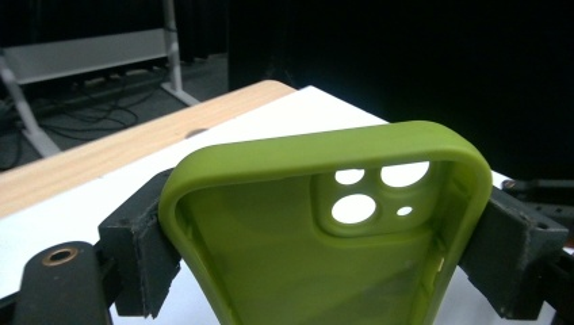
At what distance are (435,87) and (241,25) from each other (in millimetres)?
961

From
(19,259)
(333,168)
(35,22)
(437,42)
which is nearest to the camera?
(333,168)

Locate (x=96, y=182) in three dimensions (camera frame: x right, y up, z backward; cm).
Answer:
(-20.6, -2.1, -31.5)

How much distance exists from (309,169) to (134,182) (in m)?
0.312

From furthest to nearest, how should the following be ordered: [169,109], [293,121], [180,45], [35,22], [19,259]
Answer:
[180,45]
[169,109]
[35,22]
[293,121]
[19,259]

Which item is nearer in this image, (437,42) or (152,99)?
(437,42)

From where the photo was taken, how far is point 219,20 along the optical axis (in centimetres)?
226.2

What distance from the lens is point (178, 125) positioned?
1.478ft

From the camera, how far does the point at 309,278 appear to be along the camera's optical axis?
3.93 inches

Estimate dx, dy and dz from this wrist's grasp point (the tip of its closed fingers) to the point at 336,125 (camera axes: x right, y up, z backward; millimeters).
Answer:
(69, 68, -359)

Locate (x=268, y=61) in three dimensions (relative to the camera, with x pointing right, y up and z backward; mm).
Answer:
(-101, 553, -1604)

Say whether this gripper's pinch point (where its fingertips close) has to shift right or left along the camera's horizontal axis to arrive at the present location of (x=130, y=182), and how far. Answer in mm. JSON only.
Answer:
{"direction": "left", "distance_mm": 182}

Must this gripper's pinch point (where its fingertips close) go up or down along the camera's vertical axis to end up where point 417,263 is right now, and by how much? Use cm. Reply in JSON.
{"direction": "down", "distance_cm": 2.6}

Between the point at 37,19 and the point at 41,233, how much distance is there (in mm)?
1457

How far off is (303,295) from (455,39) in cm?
96.1

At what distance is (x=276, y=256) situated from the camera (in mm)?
93

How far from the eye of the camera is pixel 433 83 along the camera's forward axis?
0.929 m

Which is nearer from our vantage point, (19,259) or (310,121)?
(19,259)

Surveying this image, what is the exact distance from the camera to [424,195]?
0.085 meters

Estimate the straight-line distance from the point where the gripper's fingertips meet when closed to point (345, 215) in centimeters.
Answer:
22.5

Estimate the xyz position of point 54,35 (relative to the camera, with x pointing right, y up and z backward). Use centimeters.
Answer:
(-104.4, 57.1, -131.1)

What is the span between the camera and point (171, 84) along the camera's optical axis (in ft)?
5.882

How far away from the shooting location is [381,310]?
0.119 metres

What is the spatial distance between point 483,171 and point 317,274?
59mm

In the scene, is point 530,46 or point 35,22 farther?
point 35,22

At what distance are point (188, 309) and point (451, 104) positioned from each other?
94.0 cm

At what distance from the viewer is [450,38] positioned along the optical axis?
0.849m
